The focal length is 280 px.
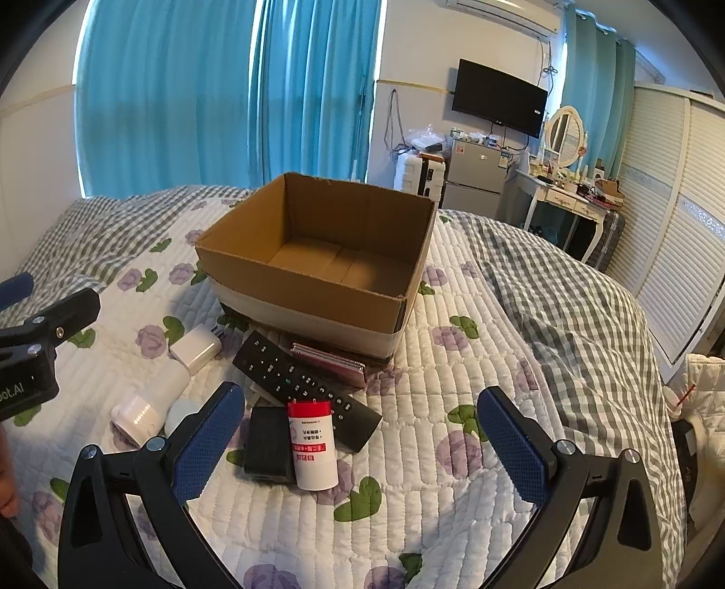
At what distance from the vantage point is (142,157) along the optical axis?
0.836 metres

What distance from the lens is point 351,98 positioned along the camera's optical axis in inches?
65.42

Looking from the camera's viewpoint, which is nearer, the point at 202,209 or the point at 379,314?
the point at 379,314

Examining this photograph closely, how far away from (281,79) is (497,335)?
225.9 centimetres

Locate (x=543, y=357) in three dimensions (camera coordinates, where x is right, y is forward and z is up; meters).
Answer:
(0.203, 0.263, -0.059)

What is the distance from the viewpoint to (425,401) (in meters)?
0.251

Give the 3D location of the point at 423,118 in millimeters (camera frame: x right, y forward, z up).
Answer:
(438, 1645, 1327)

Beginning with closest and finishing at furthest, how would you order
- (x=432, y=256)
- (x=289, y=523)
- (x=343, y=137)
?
(x=289, y=523), (x=432, y=256), (x=343, y=137)

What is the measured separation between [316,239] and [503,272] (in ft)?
1.016

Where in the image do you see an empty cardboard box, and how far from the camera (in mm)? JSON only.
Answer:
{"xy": [316, 253], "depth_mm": 398}

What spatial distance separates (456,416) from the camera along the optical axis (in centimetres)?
23.4

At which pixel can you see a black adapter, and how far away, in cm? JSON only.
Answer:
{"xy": [268, 446], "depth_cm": 19.7}

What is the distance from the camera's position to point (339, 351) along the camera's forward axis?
274mm

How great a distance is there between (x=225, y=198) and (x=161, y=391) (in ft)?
1.431

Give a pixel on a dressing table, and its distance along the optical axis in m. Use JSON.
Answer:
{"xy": [571, 194], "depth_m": 1.411}

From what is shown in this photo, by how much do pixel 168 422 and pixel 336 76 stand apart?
2236 millimetres

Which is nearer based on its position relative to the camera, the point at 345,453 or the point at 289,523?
the point at 289,523

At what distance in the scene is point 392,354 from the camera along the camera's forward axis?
0.265 meters

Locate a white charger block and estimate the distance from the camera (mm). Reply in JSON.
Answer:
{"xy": [195, 349], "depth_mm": 263}

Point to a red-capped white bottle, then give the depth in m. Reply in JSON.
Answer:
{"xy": [313, 446], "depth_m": 0.188}

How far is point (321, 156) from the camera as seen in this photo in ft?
6.321

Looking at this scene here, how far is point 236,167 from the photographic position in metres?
1.695

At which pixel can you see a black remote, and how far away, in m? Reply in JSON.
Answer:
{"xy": [303, 385], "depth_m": 0.242}
